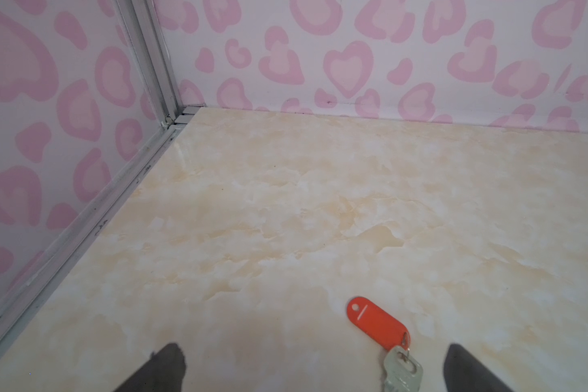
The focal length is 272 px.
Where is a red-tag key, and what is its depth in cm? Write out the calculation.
Pixel: (377, 328)
Edges: (369, 336), (387, 313)
Span in pixels = √((387 − 369)² + (336 − 313)²) = 29 px
Physical span ≈ 2.1 cm
Depth = focal length × physical span ÷ span in pixels = 272 × 2.1 ÷ 29 = 19.7 cm
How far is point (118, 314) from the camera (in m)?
0.21
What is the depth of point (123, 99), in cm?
38.1
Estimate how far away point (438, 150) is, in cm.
36.3
